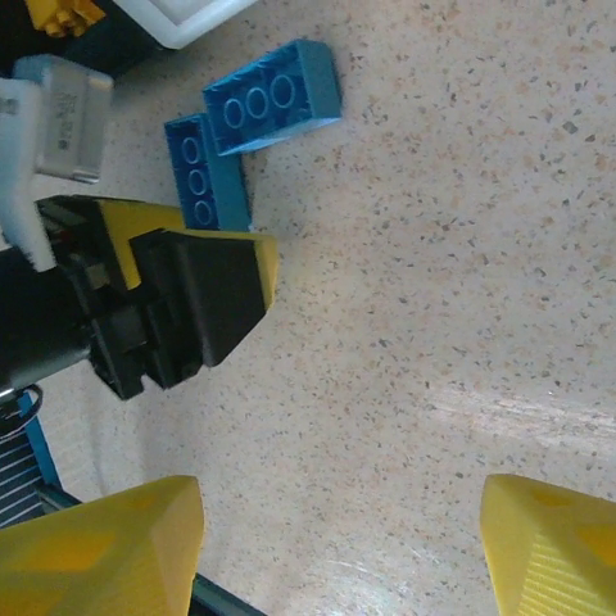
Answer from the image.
**From the tips of the fingers, how far forward along the approach axis is the blue lego @ 284,95? No need to be exact.**
17 cm

**Is the blue lego @ 284,95 on the gripper's right or left side?**
Left

**I'm the arm. In my wrist camera, how far is the blue lego @ 284,95 above or below where I'm pointing? No need to be exact.**
Up by 6 cm

